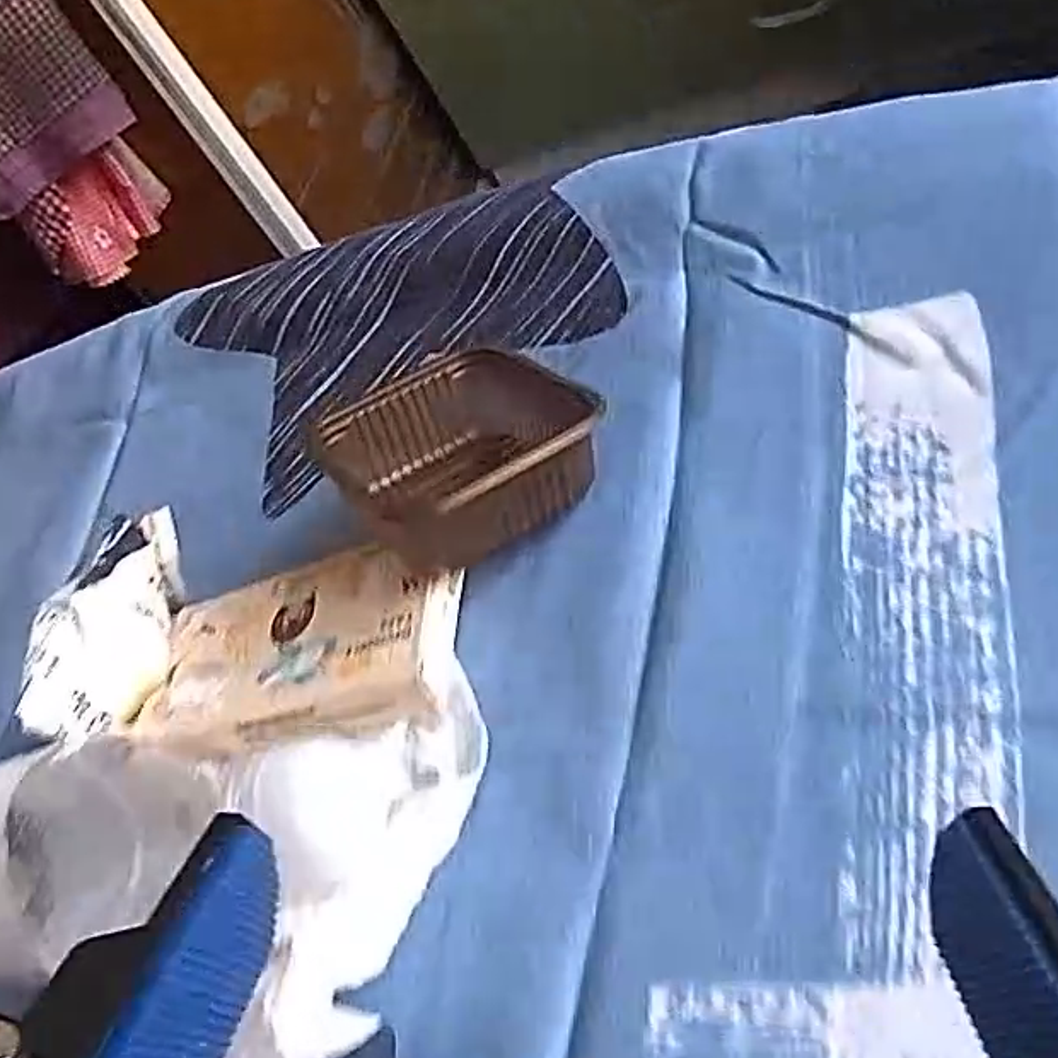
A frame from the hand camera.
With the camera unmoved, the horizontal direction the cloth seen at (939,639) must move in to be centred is left.
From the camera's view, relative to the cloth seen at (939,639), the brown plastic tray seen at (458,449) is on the left.
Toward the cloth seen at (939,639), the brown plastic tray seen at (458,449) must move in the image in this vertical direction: down.
